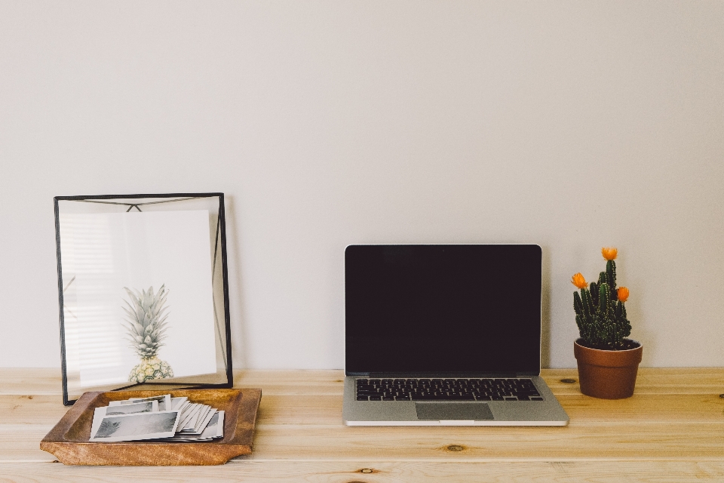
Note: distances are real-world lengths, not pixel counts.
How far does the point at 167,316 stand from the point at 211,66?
55cm

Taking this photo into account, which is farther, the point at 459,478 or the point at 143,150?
the point at 143,150

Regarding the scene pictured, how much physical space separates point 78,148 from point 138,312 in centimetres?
39

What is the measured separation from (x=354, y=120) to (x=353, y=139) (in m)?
0.04

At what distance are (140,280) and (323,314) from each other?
1.33ft

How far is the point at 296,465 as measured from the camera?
2.70ft

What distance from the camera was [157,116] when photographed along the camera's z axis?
1.15 metres

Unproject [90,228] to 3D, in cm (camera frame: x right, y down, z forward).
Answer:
(-58, -3, 111)

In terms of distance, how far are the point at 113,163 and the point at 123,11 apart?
326mm

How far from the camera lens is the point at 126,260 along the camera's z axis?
3.67ft

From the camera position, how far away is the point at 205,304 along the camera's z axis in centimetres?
114

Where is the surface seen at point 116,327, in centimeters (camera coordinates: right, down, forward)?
(-53, 19, 112)

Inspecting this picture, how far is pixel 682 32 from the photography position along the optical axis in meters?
1.12

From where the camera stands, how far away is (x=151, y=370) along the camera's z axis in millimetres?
1117

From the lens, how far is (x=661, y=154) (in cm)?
115

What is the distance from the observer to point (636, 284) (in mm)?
1189

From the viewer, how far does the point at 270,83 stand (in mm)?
1131

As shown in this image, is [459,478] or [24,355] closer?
[459,478]

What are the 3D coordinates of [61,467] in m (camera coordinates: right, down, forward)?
(-0.48, 0.36, 0.83)

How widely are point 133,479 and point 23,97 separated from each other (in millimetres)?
867
